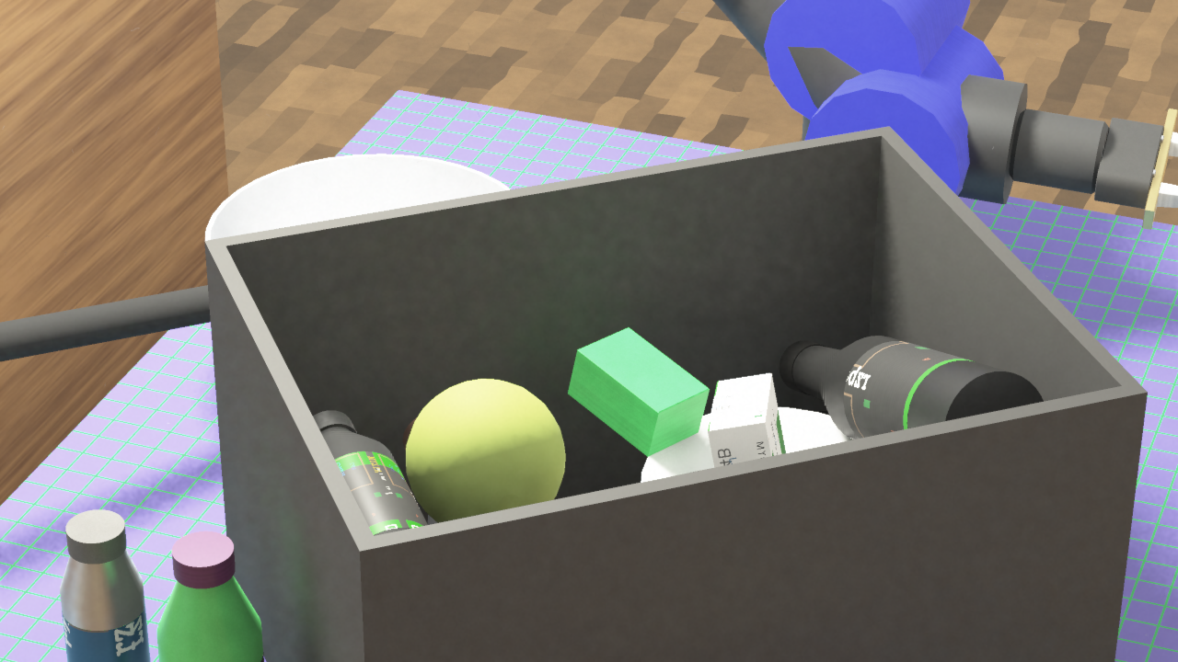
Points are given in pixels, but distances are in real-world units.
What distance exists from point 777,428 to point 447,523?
0.228 meters

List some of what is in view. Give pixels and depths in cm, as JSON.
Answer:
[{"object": "block", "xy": [638, 392], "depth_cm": 156.6}]

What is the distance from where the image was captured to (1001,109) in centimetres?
181.1

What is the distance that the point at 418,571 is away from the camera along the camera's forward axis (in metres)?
1.328

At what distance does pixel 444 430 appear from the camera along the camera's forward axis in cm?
144.1

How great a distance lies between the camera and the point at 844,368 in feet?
5.185

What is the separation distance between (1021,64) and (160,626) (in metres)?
2.863

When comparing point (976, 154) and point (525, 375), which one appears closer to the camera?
point (525, 375)

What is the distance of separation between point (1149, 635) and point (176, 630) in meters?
0.550

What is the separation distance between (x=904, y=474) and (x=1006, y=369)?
0.177m

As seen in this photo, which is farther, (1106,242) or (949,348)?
(1106,242)

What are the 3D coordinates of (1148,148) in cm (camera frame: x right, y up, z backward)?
(34.8, 11.4, -181.9)

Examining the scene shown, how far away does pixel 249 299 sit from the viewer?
150.0 cm

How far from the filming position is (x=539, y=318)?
1640 mm

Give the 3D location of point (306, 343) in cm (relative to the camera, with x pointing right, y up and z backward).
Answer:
(-15.4, -0.7, -159.5)

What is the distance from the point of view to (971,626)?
146.6cm

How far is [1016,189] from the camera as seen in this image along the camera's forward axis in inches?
150.00

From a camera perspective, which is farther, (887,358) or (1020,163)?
(1020,163)
